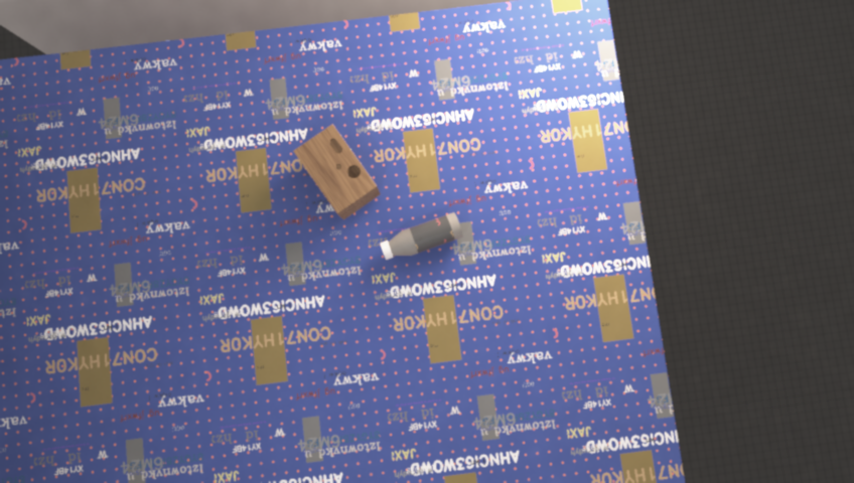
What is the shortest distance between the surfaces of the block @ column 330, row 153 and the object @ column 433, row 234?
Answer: Approximately 2.9 inches
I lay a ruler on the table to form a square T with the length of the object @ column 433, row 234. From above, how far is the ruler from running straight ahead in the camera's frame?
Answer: Approximately 20°
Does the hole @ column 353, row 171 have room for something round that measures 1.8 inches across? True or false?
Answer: False
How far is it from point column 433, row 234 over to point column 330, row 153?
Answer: Approximately 8.5 inches
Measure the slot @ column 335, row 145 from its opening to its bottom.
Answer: Approximately 0.2 inches
